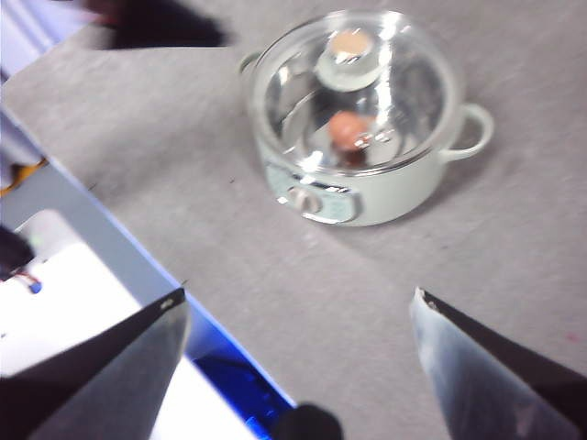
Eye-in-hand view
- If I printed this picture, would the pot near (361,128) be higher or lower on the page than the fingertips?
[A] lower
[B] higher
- B
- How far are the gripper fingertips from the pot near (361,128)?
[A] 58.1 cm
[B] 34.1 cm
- B
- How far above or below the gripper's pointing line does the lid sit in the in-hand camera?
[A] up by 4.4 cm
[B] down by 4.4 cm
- A
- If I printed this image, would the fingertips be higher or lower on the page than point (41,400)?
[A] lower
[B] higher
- B
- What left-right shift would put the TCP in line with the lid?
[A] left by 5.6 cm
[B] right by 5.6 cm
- B
